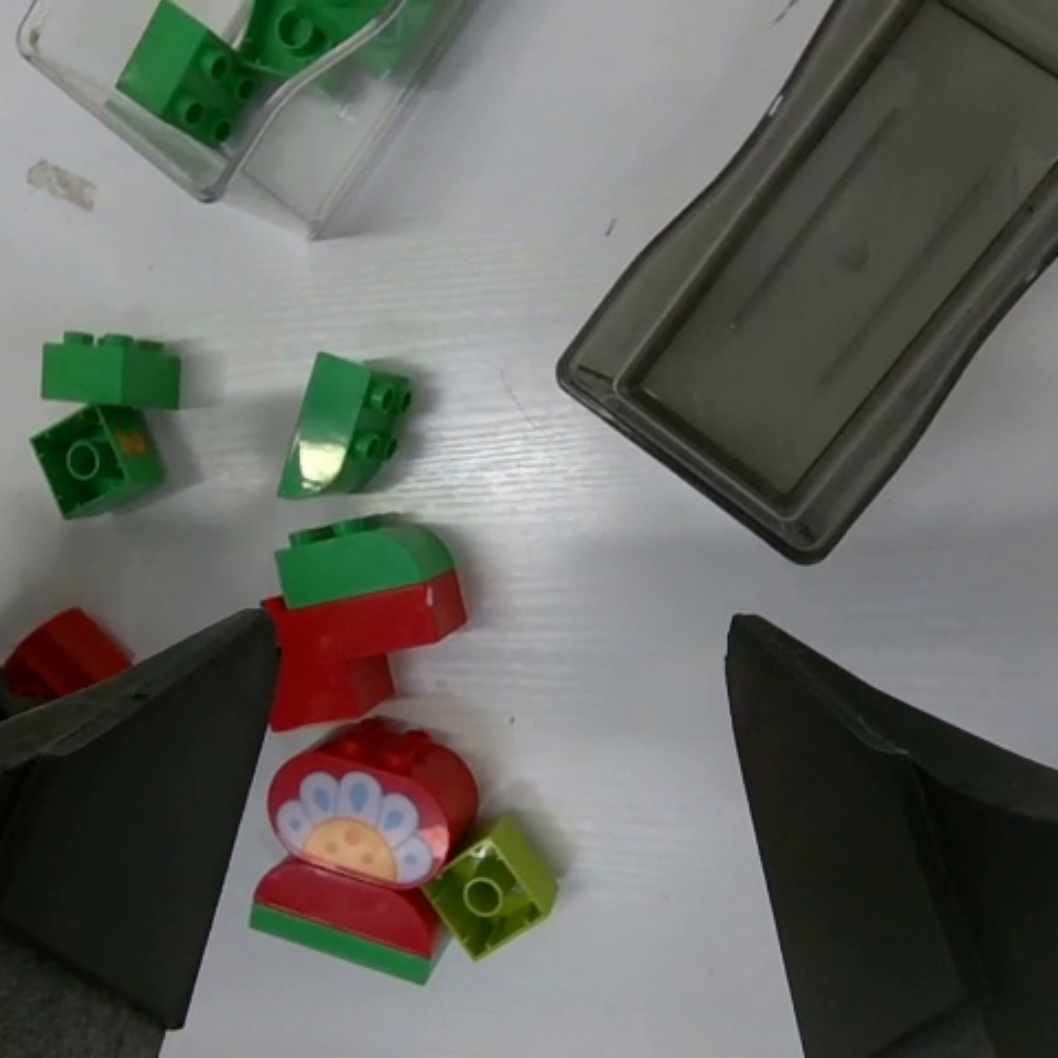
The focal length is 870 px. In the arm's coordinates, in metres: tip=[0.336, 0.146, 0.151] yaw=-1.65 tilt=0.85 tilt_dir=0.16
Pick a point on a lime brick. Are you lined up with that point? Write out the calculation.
Lime brick: at (490, 887)
Going straight down, the gripper lands at: (623, 560)
Gap right in the picture ≈ -0.042 m
Gap up in the picture ≈ -0.109 m
Picture right, in the arm's axes = (cos(yaw), sin(yaw)) = (cos(-1.65), sin(-1.65)) = (-0.079, -0.997)
Picture up, in the arm's axes = (-sin(yaw), cos(yaw)) = (0.997, -0.079)
Move = gap right × picture right + gap up × picture up = -0.042 × (-0.079, -0.997) + (-0.109) × (0.997, -0.079) = (-0.105, 0.050) m
Target = tip + move = (0.336, 0.146) + (-0.105, 0.050) = (0.231, 0.196) m
Length of the move = √((-0.105)² + 0.050²) = 0.116 m
Lined up (within 0.02 m)? 0.116 ≥ 0.02, so no
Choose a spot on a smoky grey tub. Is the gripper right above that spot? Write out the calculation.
Smoky grey tub: at (865, 265)
Going straight down, the gripper lands at: (623, 560)
Gap right in the picture ≈ 0.071 m
Gap up in the picture ≈ 0.091 m
Picture right, in the arm's axes = (cos(yaw), sin(yaw)) = (cos(-1.65), sin(-1.65)) = (-0.079, -0.997)
Picture up, in the arm's axes = (-sin(yaw), cos(yaw)) = (0.997, -0.079)
Move = gap right × picture right + gap up × picture up = 0.071 × (-0.079, -0.997) + 0.091 × (0.997, -0.079) = (0.085, -0.078) m
Target = tip + move = (0.336, 0.146) + (0.085, -0.078) = (0.421, 0.068) m
Length of the move = √(0.085² + (-0.078)²) = 0.115 m
Lined up (within 0.02 m)? 0.115 ≥ 0.02, so no
